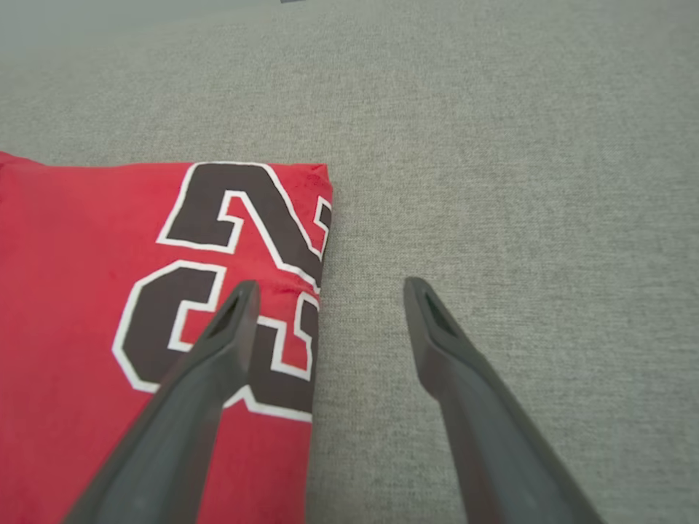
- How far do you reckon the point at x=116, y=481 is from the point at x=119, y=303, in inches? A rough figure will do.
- I get 3 in.
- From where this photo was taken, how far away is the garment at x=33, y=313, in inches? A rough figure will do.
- 5 in, roughly.
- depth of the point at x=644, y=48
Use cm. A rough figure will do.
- I'd say 21 cm.
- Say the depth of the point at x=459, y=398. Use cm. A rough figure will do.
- Maybe 8 cm.
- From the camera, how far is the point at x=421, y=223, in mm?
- 164 mm from the camera.
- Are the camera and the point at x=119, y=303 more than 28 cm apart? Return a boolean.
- False
